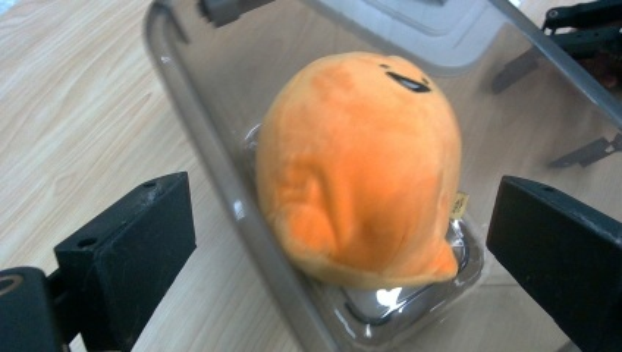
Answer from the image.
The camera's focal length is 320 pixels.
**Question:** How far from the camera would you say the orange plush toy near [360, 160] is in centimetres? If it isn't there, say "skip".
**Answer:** That's 14.7 centimeters.

